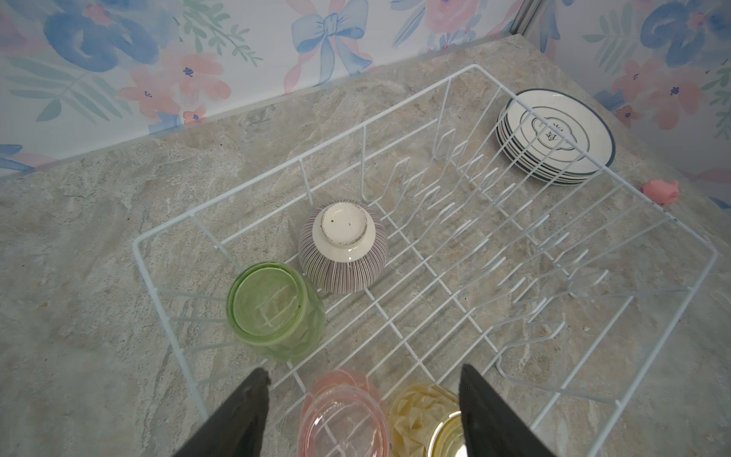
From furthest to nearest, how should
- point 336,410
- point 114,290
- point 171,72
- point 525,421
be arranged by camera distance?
1. point 171,72
2. point 114,290
3. point 525,421
4. point 336,410

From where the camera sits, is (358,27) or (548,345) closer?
(548,345)

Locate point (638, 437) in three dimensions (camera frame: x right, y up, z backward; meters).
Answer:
(0.313, -0.213, -0.287)

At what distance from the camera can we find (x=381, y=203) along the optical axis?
38.6 centimetres

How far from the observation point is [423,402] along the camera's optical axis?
0.731 feet

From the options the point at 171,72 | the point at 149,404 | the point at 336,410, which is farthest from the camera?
the point at 171,72

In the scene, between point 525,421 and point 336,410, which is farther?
point 525,421

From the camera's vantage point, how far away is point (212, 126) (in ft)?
1.38

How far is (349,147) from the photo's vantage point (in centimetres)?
42.5

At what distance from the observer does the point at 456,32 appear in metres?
0.58

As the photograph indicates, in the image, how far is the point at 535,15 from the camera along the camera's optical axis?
61.3 cm

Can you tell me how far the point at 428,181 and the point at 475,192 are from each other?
0.08 meters

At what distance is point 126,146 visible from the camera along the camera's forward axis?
39.1 centimetres

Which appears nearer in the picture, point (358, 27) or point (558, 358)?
point (558, 358)

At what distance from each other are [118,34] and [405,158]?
409mm

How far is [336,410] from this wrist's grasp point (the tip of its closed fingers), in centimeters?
10.7

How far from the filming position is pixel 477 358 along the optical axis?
0.31 meters

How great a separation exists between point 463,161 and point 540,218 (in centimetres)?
14.3

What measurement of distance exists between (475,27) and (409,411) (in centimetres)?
73.4

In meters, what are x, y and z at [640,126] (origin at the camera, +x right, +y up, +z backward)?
(0.579, 0.208, -0.528)

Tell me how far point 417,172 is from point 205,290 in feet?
1.11

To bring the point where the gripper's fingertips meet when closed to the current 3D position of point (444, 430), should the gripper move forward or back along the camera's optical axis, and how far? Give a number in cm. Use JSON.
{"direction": "forward", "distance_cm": 8.6}

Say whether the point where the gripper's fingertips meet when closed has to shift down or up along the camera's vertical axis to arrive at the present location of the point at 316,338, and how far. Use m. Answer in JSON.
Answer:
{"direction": "down", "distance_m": 0.047}

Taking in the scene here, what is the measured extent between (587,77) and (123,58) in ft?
2.84

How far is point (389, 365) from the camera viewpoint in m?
0.30

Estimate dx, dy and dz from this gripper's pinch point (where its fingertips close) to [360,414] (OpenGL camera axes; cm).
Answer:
(0.2, -6.7, -8.6)

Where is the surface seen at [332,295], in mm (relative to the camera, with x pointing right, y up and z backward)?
(-34, -72, -323)
